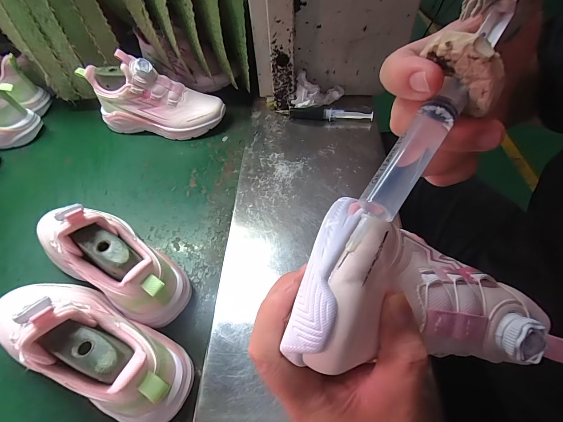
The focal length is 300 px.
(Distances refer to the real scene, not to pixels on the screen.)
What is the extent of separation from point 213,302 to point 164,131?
14.34 inches

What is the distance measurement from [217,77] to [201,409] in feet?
1.943

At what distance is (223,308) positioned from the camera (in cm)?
35.1

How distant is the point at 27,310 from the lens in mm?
256

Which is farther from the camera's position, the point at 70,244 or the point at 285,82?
the point at 285,82

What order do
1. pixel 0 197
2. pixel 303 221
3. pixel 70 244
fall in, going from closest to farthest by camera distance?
pixel 70 244 < pixel 303 221 < pixel 0 197

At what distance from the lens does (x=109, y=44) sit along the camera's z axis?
55.8 cm

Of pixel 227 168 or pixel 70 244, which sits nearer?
pixel 70 244

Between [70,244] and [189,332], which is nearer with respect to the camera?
[70,244]

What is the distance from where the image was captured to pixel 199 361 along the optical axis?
13.56 inches

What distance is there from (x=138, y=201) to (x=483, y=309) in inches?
19.14

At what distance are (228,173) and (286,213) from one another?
0.524 feet

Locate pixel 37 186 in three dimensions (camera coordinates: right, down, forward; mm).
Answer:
(-435, -43, 530)

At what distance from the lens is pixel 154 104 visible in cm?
55.1

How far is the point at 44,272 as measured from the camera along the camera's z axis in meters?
0.414

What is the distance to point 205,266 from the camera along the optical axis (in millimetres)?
420

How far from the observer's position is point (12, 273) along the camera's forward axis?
0.421 meters

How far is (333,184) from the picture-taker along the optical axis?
45.5 centimetres

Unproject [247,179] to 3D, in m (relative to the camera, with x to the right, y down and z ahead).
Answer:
(-0.053, -0.050, 0.472)

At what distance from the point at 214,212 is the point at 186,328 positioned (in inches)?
7.10

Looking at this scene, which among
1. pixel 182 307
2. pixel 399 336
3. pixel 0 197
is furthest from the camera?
pixel 0 197

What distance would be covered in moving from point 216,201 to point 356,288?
391 mm

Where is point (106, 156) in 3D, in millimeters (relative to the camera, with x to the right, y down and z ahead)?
(-339, -106, 573)
